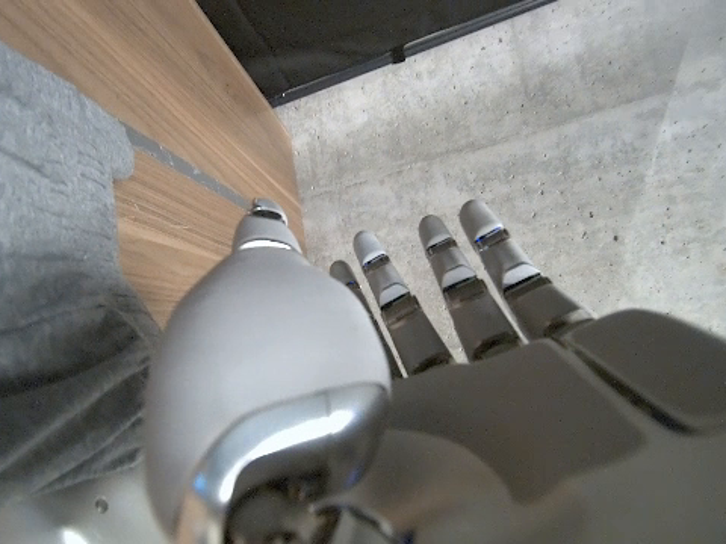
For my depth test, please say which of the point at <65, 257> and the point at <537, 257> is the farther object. the point at <537, 257>
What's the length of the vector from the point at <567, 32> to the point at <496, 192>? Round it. around 31 cm
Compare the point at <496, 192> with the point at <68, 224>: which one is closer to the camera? the point at <68, 224>
